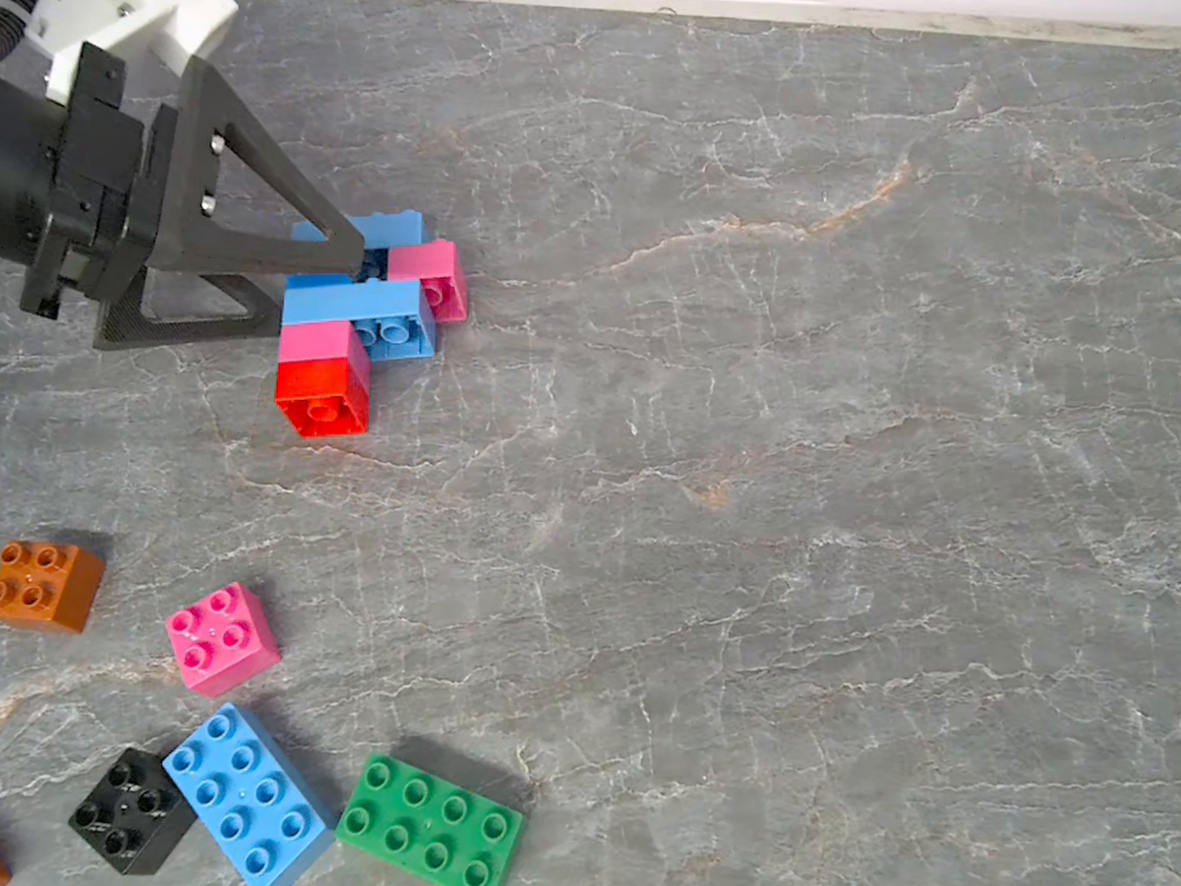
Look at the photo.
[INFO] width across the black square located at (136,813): 3.7 cm
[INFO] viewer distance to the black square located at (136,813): 29.0 cm
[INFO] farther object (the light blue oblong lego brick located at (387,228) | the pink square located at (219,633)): the light blue oblong lego brick
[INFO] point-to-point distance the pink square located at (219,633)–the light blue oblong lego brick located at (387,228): 19.8 cm
